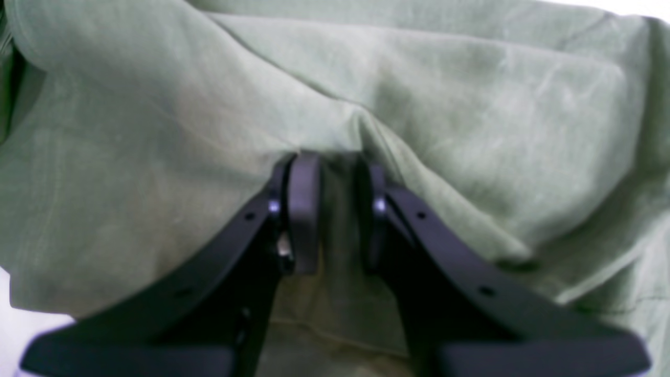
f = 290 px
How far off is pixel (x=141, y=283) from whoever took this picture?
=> 9.9 cm
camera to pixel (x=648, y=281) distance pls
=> 8.9 cm
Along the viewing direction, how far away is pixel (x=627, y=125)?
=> 10.1 cm
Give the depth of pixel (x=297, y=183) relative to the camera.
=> 8.6 cm
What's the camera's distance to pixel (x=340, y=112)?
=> 10.1 cm
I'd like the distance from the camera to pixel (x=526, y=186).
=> 9.7 cm
